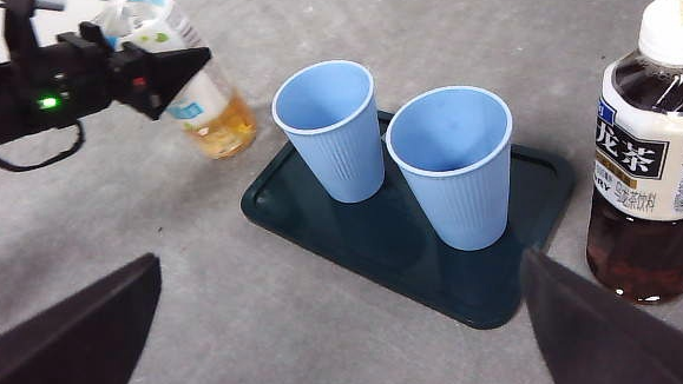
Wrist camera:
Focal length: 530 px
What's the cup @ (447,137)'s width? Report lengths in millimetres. 73mm
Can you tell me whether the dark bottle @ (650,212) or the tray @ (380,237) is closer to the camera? the dark bottle
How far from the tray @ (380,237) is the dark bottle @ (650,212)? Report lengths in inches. 8.2in
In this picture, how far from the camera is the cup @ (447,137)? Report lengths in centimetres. 40.5cm
